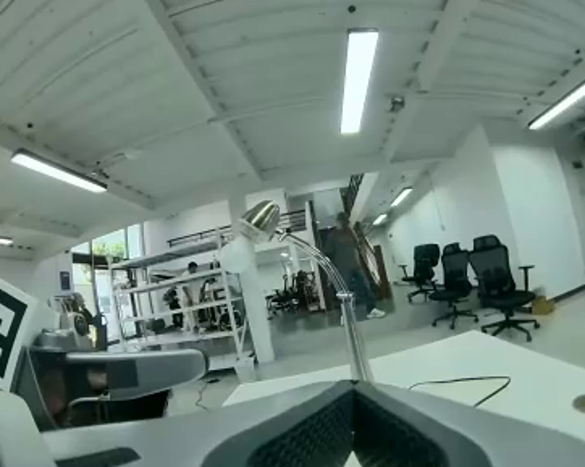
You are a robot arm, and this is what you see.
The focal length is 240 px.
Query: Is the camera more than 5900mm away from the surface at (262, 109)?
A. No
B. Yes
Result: A.
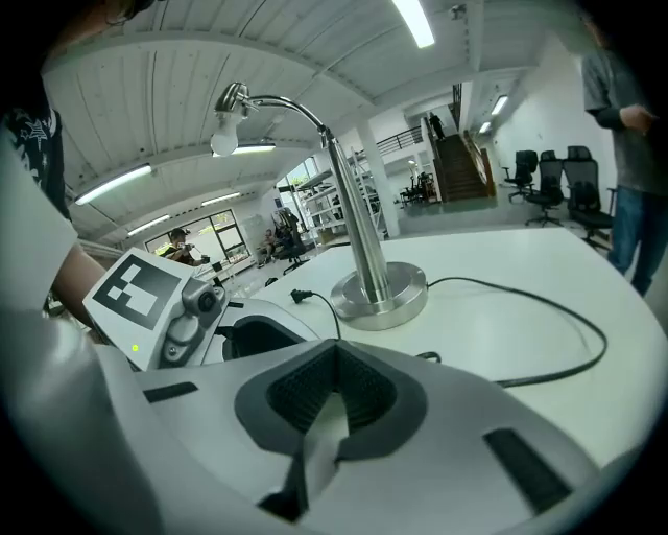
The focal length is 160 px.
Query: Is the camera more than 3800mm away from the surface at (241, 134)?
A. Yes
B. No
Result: B.
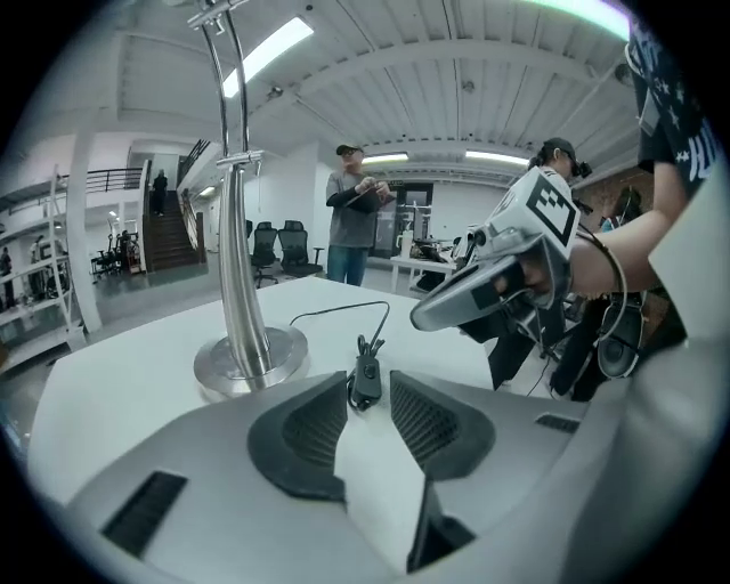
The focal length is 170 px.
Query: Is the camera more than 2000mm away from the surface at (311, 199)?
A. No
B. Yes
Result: B.
